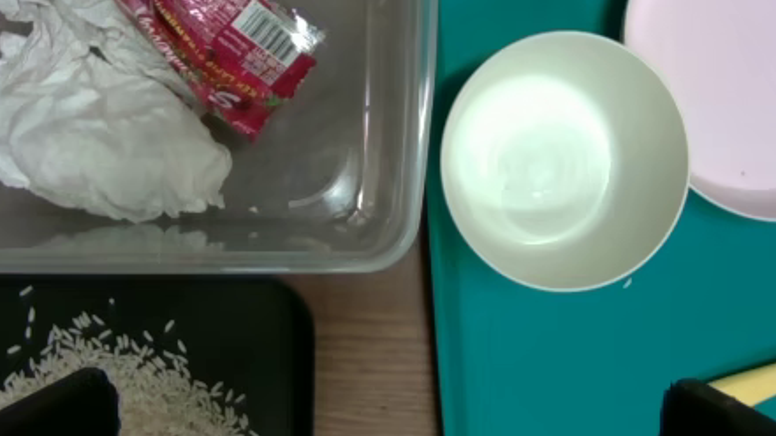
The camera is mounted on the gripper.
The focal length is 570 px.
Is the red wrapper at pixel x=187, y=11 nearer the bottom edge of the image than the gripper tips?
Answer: no
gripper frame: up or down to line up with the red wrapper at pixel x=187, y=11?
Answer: up
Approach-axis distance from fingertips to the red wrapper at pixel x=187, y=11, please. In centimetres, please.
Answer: 18.5 cm
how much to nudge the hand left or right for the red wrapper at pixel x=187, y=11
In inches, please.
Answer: left 3.4 in
